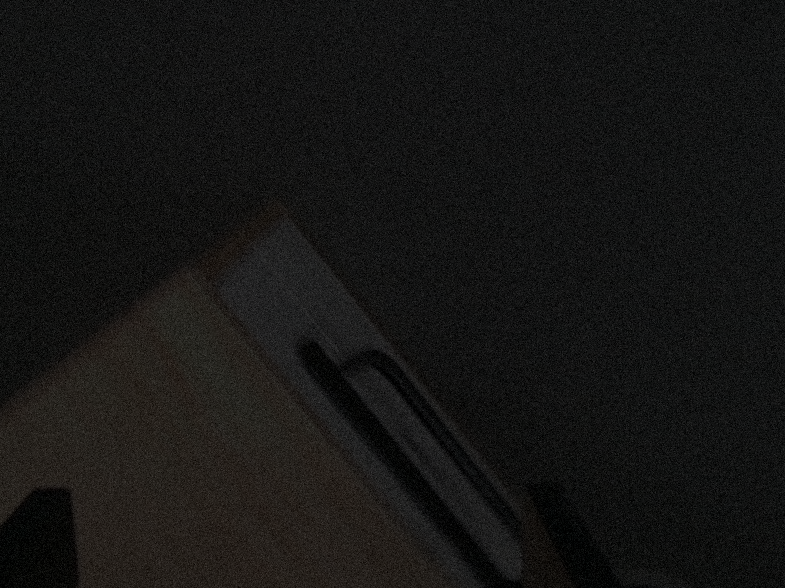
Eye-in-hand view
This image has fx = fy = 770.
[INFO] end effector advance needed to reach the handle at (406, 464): 231 millimeters
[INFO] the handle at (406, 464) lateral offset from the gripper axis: Right 40 millimeters
